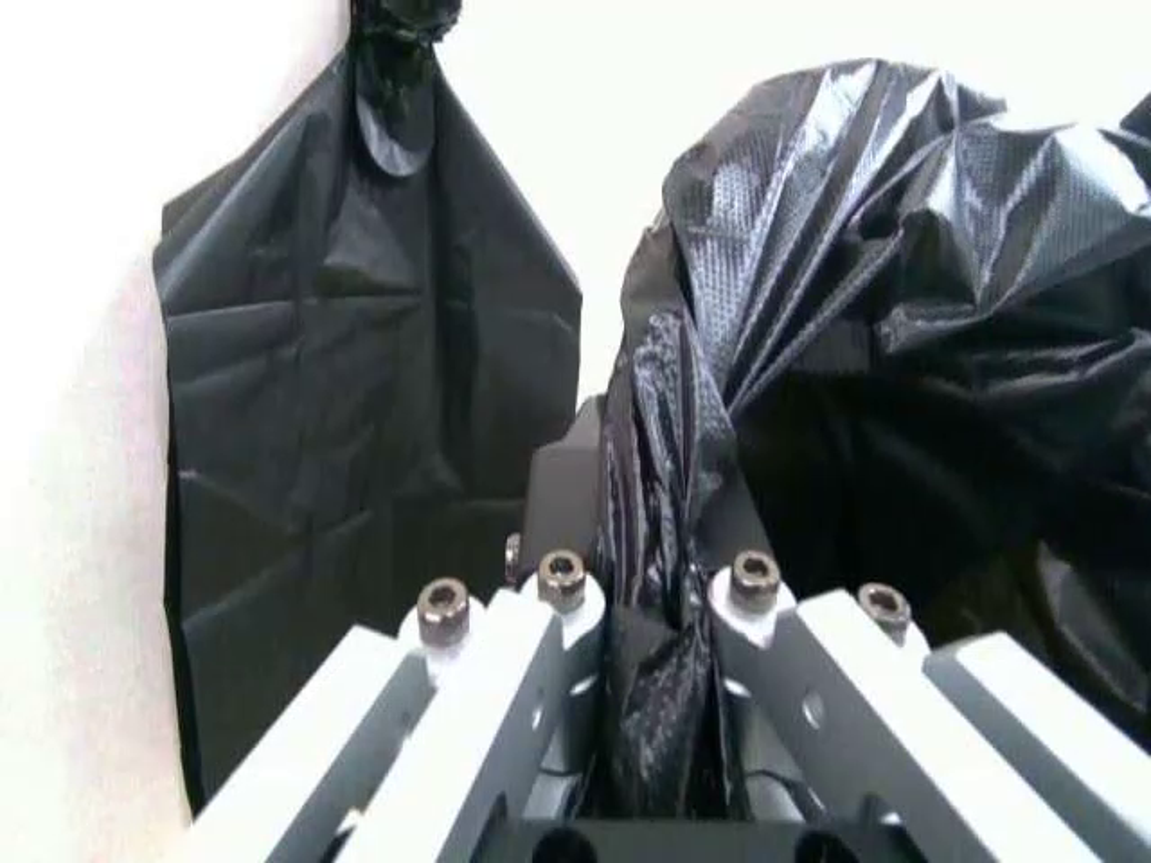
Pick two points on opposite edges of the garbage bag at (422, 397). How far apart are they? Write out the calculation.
True size ≈ 26.7 cm
Opposite edges: (172, 406), (575, 393)
Apparent size = √((575 - 172)² + (406 - 393)²) = 403 px
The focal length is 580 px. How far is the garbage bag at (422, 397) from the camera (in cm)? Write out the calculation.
Distance = focal length · true size / apparent size = 580 · 26.7 / 403 = 38.4 cm
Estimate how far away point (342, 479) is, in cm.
38.1
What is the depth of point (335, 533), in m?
0.384
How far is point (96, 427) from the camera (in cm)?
29.8
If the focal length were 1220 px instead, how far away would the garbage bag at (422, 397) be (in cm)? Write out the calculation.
Distance = focal length · true size / apparent size = 1220 · 26.7 / 403 = 80.8 cm
